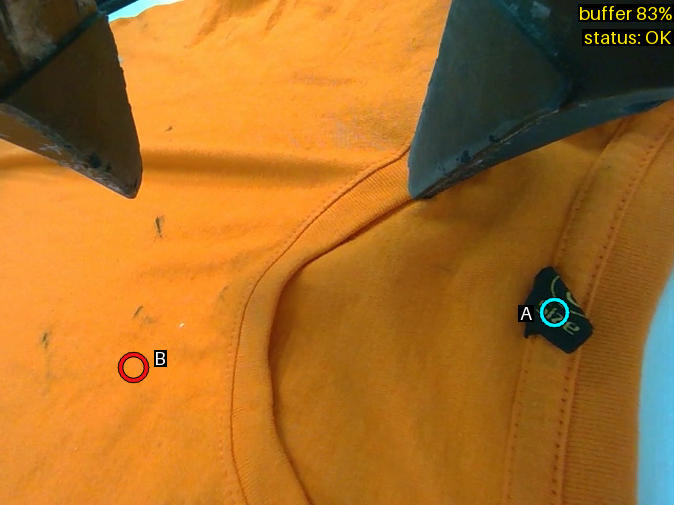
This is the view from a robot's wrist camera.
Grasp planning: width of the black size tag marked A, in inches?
0.5 inches
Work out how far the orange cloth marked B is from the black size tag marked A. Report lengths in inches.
5.7 inches
